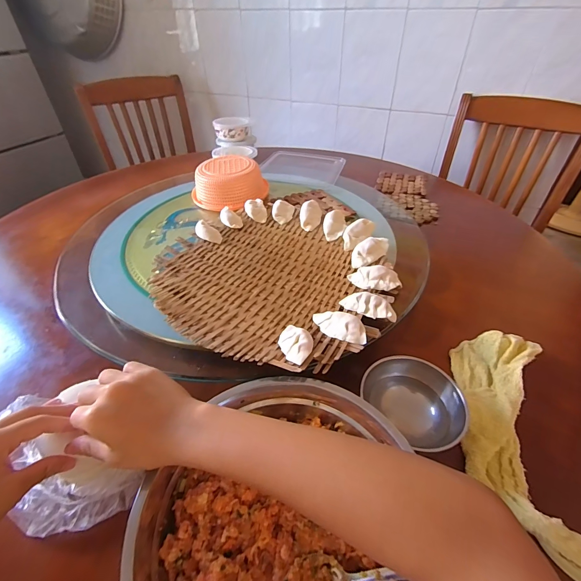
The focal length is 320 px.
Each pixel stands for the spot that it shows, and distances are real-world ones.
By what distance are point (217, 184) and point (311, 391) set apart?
488 millimetres

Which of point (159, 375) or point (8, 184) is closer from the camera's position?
point (159, 375)

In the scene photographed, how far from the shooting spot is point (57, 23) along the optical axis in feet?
4.496

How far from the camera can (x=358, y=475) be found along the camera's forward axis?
0.679ft

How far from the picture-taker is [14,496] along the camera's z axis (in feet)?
0.788

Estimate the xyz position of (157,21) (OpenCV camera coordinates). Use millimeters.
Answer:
(-562, -1134, 1349)

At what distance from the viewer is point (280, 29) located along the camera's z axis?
1.196m

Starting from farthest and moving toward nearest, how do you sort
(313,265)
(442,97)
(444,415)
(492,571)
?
(442,97) > (313,265) > (444,415) > (492,571)

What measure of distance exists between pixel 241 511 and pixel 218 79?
1611 millimetres

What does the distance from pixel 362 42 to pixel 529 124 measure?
2.046ft

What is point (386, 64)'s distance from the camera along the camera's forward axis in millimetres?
1136

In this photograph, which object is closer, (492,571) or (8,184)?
(492,571)

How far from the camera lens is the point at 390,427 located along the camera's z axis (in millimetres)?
314

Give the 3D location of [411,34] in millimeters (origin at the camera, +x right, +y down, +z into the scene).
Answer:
(401, -846, 1058)

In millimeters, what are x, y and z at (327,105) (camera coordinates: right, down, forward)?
(152, -749, 1295)

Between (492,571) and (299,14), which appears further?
(299,14)

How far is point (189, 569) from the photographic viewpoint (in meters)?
0.260

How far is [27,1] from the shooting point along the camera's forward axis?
1.330m

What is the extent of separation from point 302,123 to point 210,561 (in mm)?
1462

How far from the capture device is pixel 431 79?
3.653 ft

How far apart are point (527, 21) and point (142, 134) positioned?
1.435 m

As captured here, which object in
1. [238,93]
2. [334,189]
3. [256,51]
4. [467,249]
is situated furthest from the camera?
[238,93]
